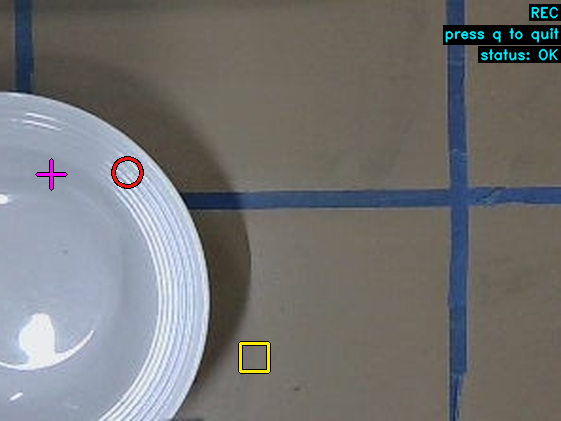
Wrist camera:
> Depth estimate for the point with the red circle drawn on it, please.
Maybe 19.1 inches.
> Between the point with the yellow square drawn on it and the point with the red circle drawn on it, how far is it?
Just about 5.1 inches.
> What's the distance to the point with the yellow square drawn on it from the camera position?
Around 20.6 inches.
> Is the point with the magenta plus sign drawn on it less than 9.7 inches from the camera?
no
